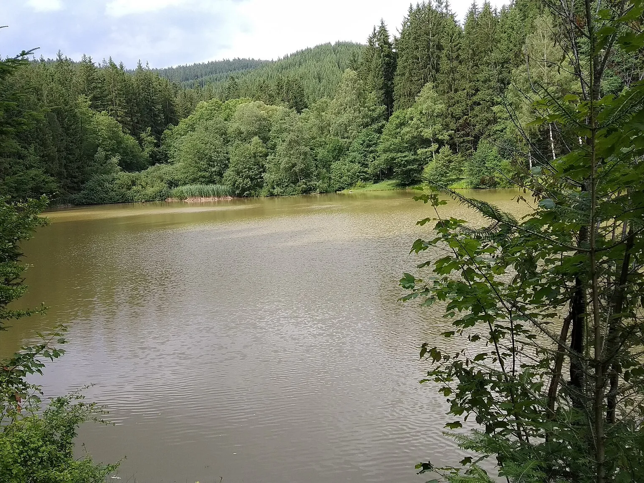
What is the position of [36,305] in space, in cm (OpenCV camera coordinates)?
(-474, 105, 870)

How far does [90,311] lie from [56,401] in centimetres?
562

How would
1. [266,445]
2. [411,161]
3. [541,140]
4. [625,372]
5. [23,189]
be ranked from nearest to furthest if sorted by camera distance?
[625,372]
[266,445]
[541,140]
[23,189]
[411,161]

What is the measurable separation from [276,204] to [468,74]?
50.1 ft

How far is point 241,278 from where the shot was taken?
10.2 meters

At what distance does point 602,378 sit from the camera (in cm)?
153

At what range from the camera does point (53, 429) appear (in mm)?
2719

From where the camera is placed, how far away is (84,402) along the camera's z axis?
4.96 metres

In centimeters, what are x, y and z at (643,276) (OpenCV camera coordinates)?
(116, 12, 184)

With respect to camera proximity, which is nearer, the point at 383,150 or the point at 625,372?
the point at 625,372

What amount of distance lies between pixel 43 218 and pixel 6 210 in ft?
2.38

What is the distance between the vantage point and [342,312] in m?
7.49

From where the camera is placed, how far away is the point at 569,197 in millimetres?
1942

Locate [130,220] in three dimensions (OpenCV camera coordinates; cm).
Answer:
(-841, -91, 2295)

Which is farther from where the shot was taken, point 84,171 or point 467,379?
point 84,171

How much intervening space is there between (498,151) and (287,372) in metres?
3.41

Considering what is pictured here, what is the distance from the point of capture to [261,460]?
3768mm

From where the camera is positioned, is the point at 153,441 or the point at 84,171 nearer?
the point at 153,441

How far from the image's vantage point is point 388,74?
41318mm

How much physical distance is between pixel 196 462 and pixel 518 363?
9.31 ft

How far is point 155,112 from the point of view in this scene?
182 feet

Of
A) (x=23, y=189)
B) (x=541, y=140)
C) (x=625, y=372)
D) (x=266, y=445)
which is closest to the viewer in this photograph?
(x=625, y=372)

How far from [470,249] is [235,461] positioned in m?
2.68
